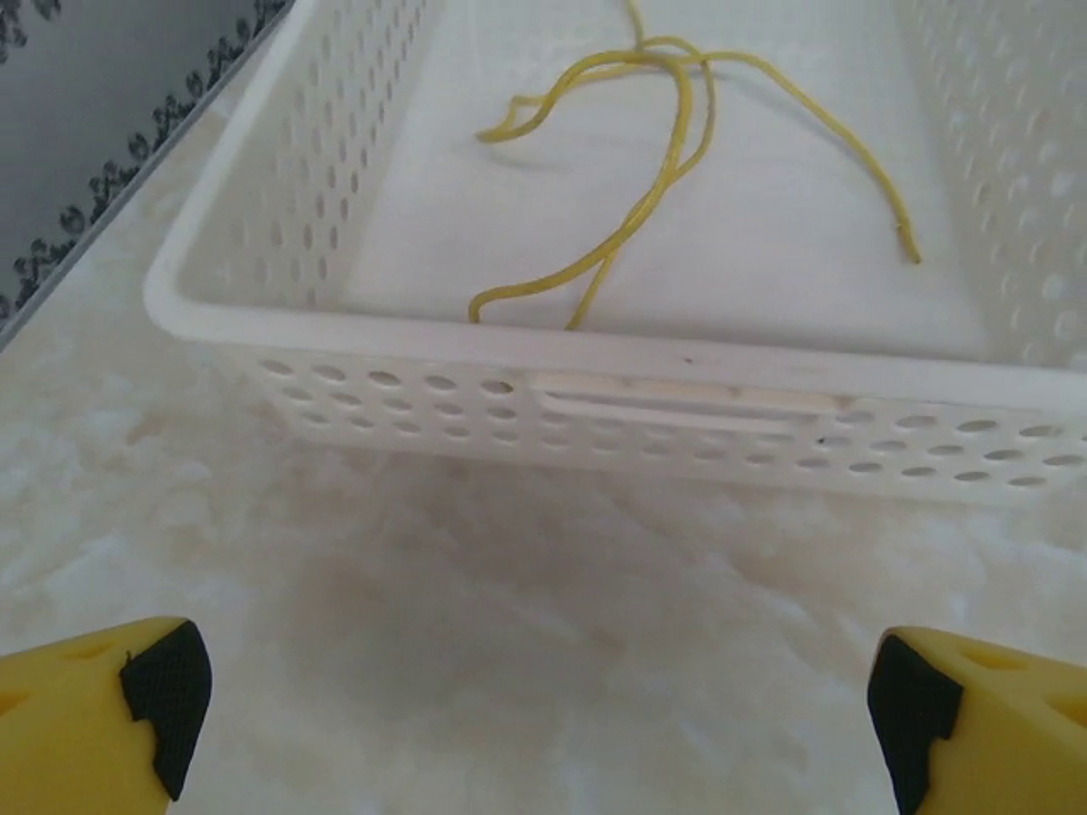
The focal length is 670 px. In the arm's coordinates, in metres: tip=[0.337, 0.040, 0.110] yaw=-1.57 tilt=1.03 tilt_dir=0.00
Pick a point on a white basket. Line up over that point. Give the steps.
White basket: pixel (827, 360)
Going straight down, the gripper lands at: (534, 743)
Error right in the picture ~ 0.061 m
Error up in the picture ~ 0.064 m
Picture right, in the arm's axes = (cos(yaw), sin(yaw)) = (cos(-1.57), sin(-1.57)) = (0.001, -1.000)
Picture up, in the arm's axes = (-sin(yaw), cos(yaw)) = (1.000, 0.001)
Move = error right * picture right + error up * picture up = 0.061 * (0.001, -1.000) + 0.064 * (1.000, 0.001) = (0.064, -0.061) m
Goal = tip + move = (0.337, 0.040) + (0.064, -0.061) = (0.401, -0.021) m
Distance to move = sqrt(0.064**2 + (-0.061)**2) = 0.088 m
Lined up before the move (within 0.02 m)? 0.088 >= 0.02, so no
